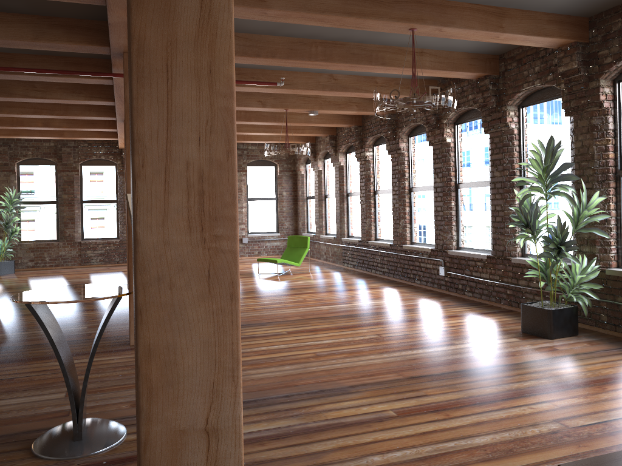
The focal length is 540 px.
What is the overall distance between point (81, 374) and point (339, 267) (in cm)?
826

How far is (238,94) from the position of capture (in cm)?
900

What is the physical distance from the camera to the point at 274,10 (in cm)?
467

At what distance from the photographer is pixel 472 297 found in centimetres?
790

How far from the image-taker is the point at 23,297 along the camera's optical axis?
3.16 meters

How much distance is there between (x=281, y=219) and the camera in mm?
15817

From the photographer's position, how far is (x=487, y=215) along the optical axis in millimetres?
7817

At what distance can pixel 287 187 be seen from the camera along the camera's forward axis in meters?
15.8

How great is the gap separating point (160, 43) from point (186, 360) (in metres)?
0.89

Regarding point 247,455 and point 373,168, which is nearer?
point 247,455

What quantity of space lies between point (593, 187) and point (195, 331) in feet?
18.1

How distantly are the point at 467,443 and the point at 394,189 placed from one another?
23.7ft

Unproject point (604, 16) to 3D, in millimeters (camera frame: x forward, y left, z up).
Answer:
(5611, -3056, 1999)

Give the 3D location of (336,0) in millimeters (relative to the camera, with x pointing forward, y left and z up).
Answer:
(4837, -227, 1870)

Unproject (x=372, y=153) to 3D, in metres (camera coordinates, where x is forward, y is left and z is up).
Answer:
(11.28, -1.28, 1.14)

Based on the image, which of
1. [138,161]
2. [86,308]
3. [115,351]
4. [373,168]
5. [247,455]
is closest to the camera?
[138,161]

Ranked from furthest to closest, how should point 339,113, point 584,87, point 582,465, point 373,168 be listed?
1. point 373,168
2. point 339,113
3. point 584,87
4. point 582,465

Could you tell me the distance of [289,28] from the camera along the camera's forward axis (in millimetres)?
5940

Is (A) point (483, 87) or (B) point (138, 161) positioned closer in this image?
(B) point (138, 161)

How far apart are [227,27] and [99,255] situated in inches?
542

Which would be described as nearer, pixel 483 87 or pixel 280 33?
pixel 280 33

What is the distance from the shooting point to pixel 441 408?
370cm

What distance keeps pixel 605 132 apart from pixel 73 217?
1244 centimetres
